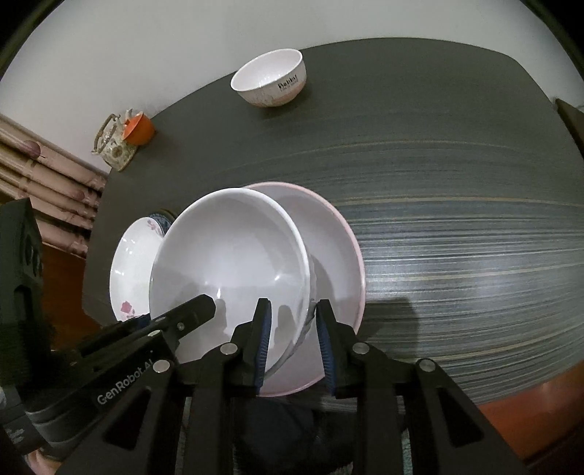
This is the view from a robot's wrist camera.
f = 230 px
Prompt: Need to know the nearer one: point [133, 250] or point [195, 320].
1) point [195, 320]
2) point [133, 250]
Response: 1

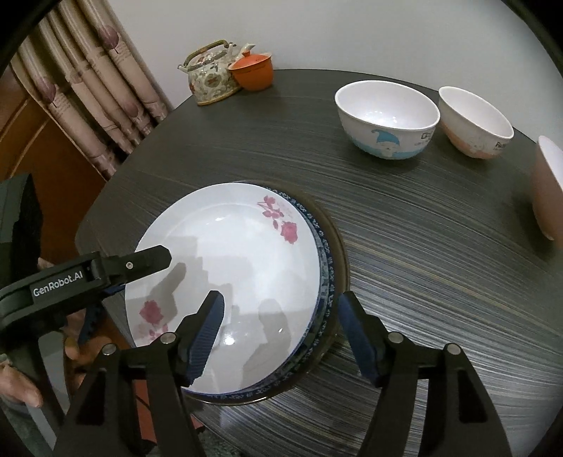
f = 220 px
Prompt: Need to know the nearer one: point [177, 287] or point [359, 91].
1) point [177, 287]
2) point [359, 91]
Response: 1

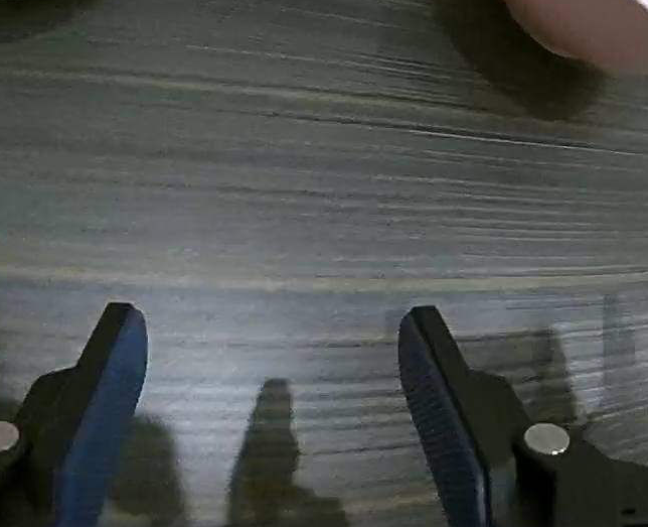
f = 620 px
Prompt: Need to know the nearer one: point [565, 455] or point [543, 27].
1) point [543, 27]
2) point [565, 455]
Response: 2

